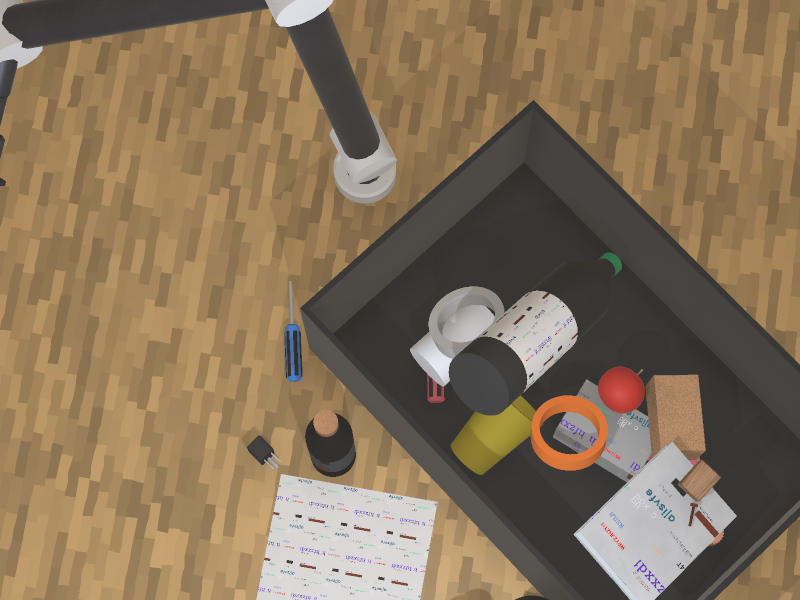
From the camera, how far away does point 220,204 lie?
2.667 metres

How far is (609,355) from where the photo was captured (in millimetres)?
2608

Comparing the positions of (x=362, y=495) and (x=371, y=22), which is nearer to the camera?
(x=362, y=495)

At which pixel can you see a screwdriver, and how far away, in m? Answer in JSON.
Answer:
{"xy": [293, 346], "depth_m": 2.595}

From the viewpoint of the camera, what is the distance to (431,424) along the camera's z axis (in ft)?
8.484

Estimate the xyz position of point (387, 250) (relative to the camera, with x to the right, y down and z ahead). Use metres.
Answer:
(-0.016, -0.063, 2.475)

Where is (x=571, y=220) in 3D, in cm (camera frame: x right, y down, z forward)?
(23.4, -10.8, 265.5)

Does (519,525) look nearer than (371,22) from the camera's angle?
Yes

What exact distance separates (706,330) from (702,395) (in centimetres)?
9.3

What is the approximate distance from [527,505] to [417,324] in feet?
0.933

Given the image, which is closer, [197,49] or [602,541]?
[602,541]

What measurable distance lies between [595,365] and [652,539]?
0.994 ft

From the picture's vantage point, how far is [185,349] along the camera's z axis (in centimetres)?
261.7

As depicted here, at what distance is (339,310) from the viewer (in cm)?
253.7

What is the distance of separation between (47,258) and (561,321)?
0.728m

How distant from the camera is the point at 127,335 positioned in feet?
8.602

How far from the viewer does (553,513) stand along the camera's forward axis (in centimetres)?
255.5

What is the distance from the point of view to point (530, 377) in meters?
2.357
